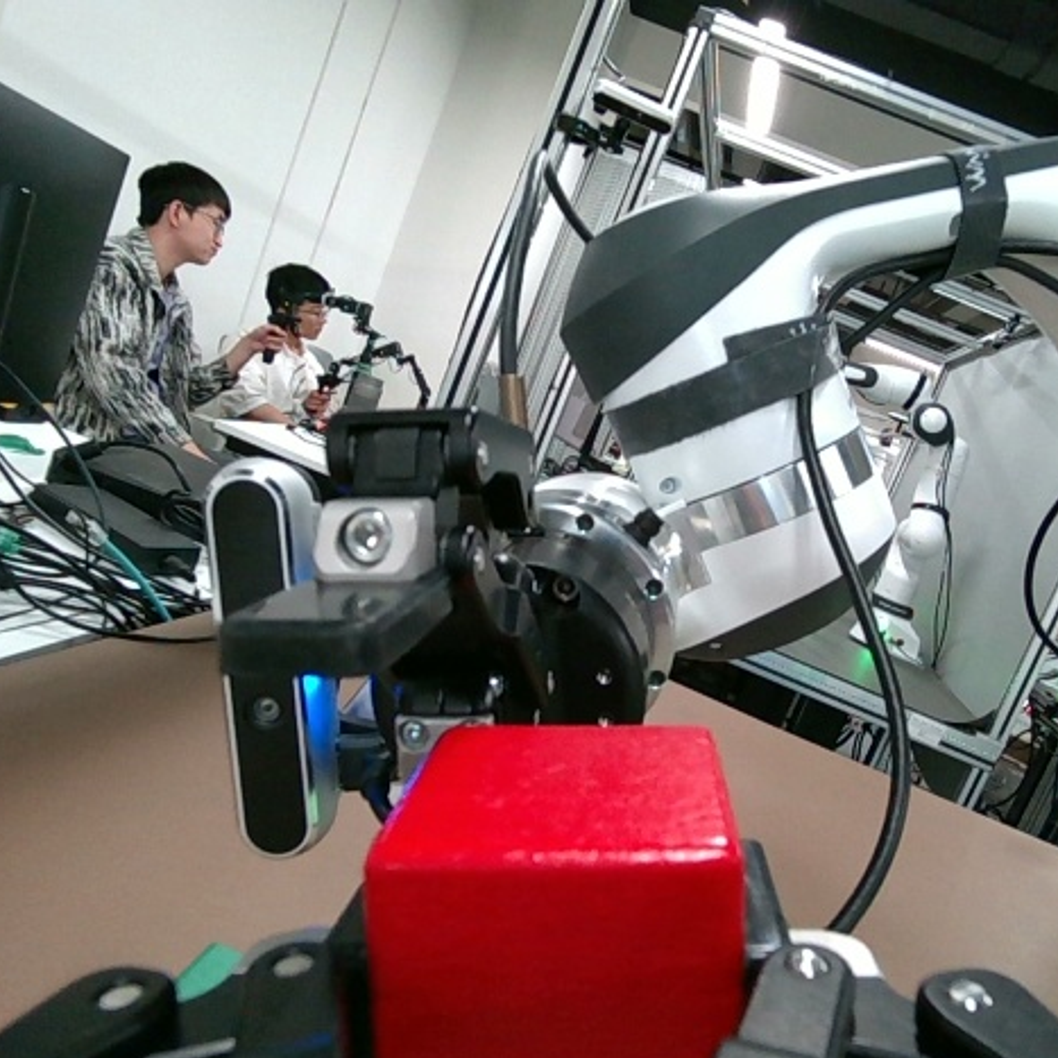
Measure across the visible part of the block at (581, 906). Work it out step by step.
Actual size ≈ 4.9 cm
Endpoints: (365, 906), (746, 906)
Size in pixels = 746 − 365 = 381 px
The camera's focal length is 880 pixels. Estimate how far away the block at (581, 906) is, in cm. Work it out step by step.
Distance = focal length × actual size / size in pixels = 880 × 4.9 / 381 = 11.3 cm
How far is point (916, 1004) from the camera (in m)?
0.11
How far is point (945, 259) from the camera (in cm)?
35.8
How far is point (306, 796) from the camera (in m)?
0.27
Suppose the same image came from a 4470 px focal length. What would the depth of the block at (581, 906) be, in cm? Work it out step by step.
Distance = focal length × actual size / size in pixels = 4470 × 4.9 / 381 = 57.5 cm
